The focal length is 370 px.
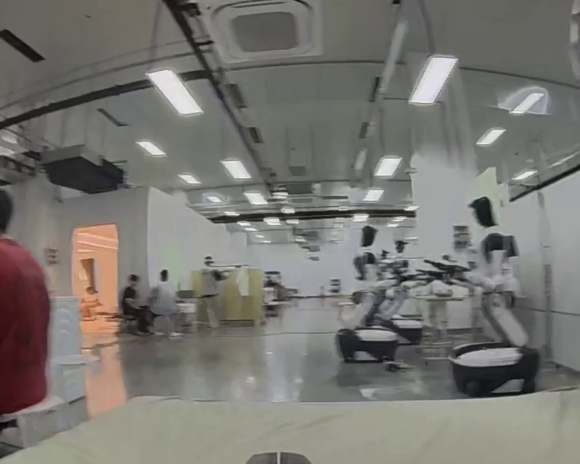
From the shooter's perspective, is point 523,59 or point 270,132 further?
point 270,132

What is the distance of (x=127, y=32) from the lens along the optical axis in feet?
17.134

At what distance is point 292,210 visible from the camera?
8.823 metres

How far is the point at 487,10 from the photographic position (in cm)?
490.5

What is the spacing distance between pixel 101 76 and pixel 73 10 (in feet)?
4.714

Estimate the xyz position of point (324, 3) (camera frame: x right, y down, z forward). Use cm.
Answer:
(54.9, -366.8, 529.6)

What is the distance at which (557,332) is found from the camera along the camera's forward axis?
297.3 cm

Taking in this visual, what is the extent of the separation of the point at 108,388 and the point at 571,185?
4719 mm

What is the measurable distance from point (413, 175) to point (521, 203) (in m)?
3.021

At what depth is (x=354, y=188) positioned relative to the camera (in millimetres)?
9058

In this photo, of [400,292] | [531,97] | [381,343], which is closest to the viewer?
[381,343]

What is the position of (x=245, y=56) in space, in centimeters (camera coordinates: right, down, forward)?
(-46.0, -191.1, 377.5)

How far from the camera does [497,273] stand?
2.569 m

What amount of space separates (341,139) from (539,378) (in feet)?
24.257

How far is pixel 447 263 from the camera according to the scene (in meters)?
2.604

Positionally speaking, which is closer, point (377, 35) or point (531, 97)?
point (377, 35)

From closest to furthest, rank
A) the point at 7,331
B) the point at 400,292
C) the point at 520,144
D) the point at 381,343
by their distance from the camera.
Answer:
the point at 7,331, the point at 381,343, the point at 400,292, the point at 520,144

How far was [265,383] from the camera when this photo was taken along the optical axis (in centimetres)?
334.4

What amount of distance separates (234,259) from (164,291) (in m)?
2.381

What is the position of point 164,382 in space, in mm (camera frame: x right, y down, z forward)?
(-1298, 1512, 3444)

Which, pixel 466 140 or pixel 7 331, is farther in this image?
pixel 466 140

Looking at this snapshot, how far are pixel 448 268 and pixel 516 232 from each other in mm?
1970

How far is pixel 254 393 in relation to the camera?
9.976ft
